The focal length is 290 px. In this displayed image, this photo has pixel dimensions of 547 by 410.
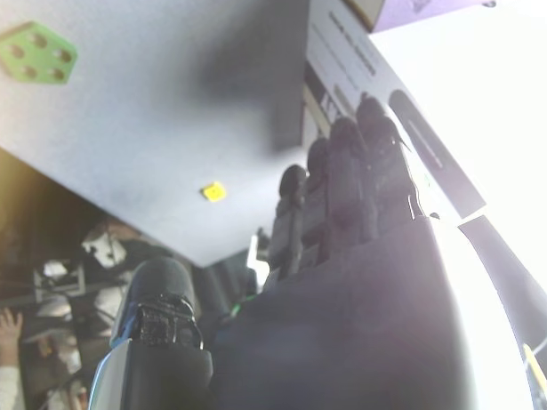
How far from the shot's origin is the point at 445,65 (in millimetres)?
196

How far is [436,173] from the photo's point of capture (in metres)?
0.172

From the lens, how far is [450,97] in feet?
0.605

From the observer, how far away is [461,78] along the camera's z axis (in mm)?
194

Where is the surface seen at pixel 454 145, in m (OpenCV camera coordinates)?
(0.104, -0.034, 0.163)

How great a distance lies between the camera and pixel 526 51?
0.218m

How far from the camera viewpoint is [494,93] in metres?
0.196

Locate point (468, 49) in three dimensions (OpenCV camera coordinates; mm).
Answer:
(143, -115, 207)

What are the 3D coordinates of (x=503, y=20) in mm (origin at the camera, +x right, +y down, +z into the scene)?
(188, -151, 227)

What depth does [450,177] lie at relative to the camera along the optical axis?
161 mm

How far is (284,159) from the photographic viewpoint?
0.438 meters

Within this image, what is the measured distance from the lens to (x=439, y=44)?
0.669 feet
